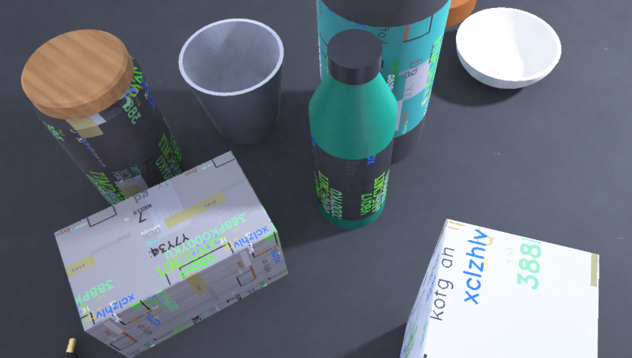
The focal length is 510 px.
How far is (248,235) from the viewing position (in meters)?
0.325

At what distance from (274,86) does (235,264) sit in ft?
0.486

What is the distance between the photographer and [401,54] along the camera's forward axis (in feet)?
1.066

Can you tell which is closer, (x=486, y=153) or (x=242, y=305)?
(x=242, y=305)

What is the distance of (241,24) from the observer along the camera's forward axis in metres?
0.424

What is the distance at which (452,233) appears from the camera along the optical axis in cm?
22.3

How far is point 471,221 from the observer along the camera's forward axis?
0.406m

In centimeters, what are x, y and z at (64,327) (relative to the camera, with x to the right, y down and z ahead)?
(-18.5, 10.9, 37.7)

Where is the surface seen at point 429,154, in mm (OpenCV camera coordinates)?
(98, -22, 441)

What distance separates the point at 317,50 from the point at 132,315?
12.25 inches

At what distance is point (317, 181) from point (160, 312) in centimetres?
14.0

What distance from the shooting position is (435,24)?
1.045ft

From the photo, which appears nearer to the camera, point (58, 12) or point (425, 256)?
point (425, 256)

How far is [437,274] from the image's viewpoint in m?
0.214

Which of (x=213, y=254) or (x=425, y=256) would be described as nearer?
(x=213, y=254)

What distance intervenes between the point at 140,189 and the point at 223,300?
109 millimetres

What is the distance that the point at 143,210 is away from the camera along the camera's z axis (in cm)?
33.8
